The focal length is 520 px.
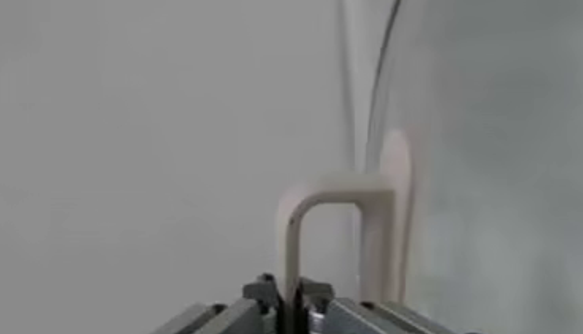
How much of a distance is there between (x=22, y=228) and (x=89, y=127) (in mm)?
140

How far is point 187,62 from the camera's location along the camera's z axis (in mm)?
547

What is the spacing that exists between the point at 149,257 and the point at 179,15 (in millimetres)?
270

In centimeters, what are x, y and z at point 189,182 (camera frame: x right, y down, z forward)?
(-11.5, 1.7, 57.4)

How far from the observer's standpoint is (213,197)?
0.580 m

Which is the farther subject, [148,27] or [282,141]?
[282,141]

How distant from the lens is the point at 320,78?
568 mm

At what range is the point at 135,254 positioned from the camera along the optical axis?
583 millimetres

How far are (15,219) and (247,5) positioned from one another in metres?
0.348

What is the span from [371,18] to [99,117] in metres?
0.301

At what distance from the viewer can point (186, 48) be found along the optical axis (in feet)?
1.787

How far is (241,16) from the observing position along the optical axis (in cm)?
54.5

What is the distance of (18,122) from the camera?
0.539m

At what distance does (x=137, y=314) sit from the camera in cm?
59.9

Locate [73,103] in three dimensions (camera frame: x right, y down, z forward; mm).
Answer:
(-234, -68, 542)

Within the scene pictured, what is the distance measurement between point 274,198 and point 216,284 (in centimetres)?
12.2

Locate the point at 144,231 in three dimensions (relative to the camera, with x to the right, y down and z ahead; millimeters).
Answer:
(-166, 73, 579)

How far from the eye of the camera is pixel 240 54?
0.553 metres

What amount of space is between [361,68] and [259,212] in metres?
0.198
